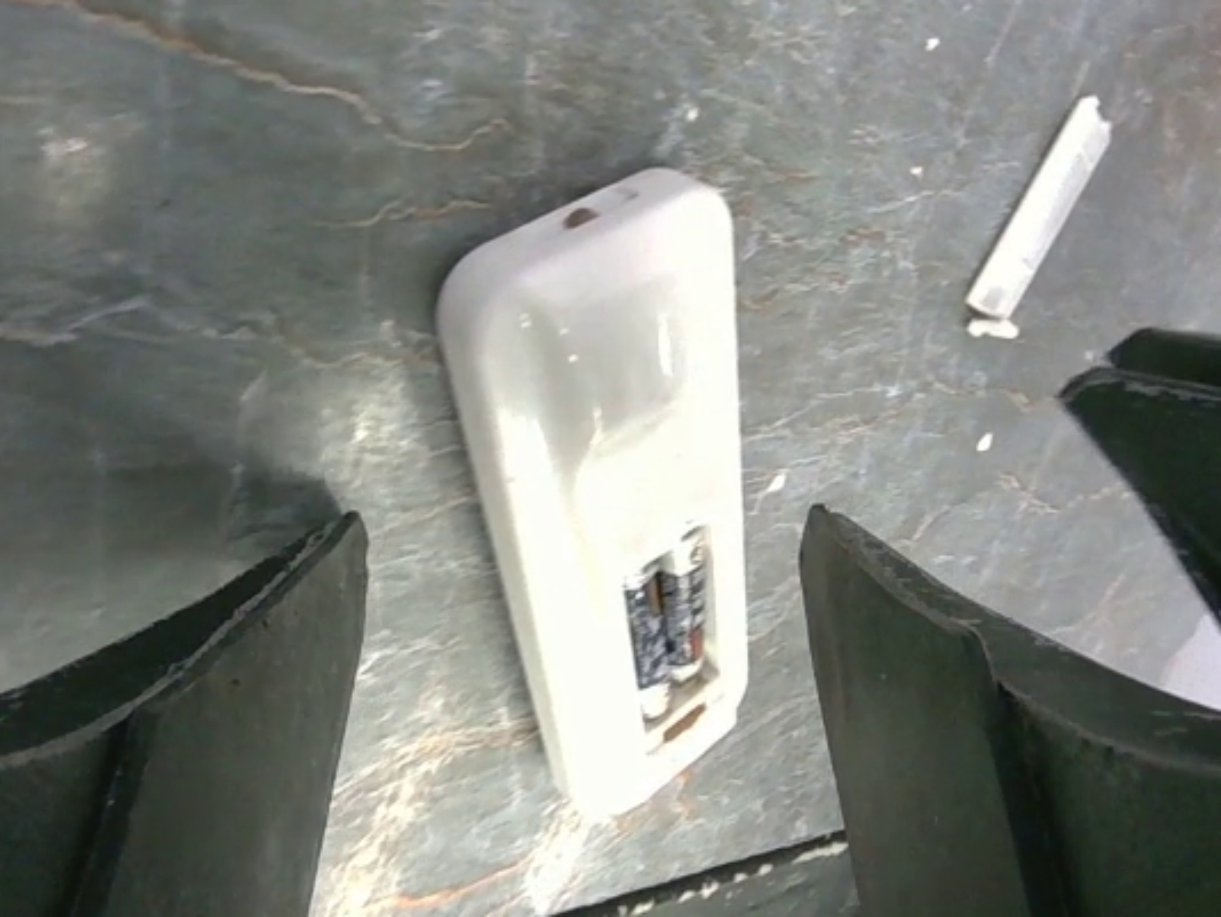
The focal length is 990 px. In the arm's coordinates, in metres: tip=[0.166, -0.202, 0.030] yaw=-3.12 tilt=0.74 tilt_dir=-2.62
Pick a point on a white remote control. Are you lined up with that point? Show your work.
White remote control: pixel (591, 465)
Spot straight below the gripper: (568, 533)
Gap right in the image ≈ 0.005 m
Gap up in the image ≈ 0.010 m
Image right, in the arm's axes = (cos(yaw), sin(yaw)) = (cos(-3.12), sin(-3.12)) = (-1.000, -0.022)
Image up, in the arm's axes = (-sin(yaw), cos(yaw)) = (0.022, -1.000)
Move = gap right × image right + gap up × image up = 0.005 × (-1.000, -0.022) + 0.010 × (0.022, -1.000) = (-0.005, -0.010) m
Target = tip + move = (0.166, -0.202) + (-0.005, -0.010) = (0.161, -0.212) m
Distance to move = √((-0.005)² + (-0.010)²) = 0.011 m
Lined up (within 0.02 m)? 0.011 < 0.02, so yes
